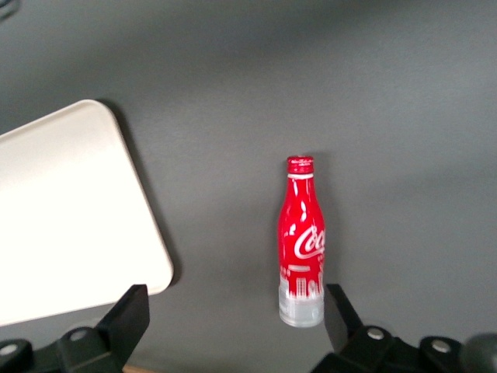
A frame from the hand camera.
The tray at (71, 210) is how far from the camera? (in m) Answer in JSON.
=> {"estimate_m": 0.404}
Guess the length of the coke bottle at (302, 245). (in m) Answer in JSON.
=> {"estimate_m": 0.182}
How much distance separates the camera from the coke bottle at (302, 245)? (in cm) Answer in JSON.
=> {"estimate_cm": 29.8}
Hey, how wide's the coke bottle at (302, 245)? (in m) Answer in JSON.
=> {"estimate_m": 0.048}
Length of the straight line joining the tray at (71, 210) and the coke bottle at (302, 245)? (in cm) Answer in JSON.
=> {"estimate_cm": 31.6}
